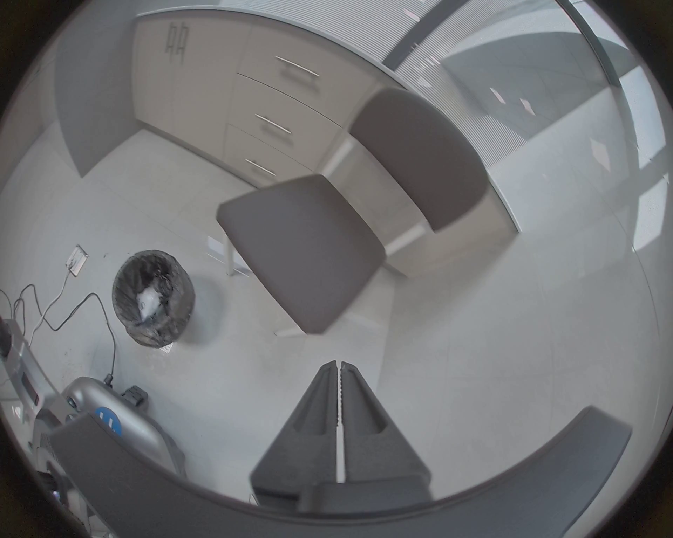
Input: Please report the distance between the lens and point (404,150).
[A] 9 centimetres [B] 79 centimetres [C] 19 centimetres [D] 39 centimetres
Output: D
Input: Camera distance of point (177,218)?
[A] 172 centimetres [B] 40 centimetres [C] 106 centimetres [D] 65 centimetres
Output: D
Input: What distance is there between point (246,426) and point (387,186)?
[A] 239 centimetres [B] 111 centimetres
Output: B
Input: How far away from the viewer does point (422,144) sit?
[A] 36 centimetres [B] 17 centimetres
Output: A
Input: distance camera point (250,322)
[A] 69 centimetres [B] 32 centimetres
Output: A
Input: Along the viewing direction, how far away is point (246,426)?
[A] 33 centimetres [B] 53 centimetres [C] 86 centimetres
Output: B
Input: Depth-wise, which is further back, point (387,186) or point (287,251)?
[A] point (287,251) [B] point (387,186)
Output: B
